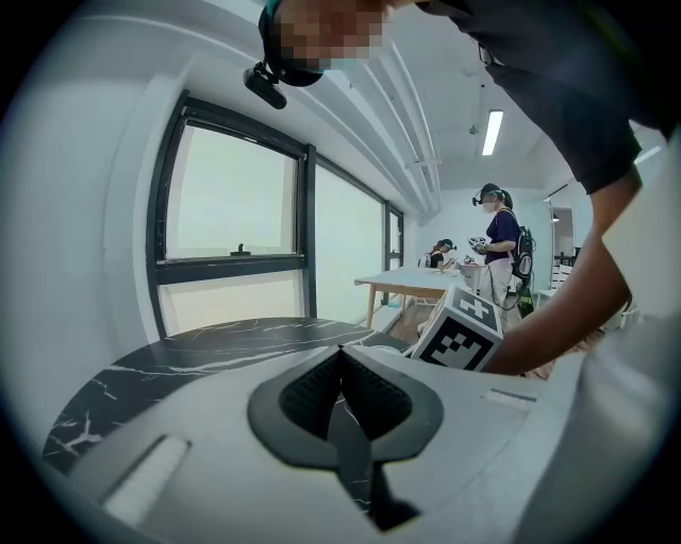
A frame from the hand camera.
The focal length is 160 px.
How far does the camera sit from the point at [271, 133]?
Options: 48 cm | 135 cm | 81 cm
81 cm
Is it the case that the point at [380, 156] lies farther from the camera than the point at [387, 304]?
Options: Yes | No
No
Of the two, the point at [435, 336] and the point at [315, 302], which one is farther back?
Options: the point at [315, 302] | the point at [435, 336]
the point at [315, 302]
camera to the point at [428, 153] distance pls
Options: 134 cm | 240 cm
134 cm
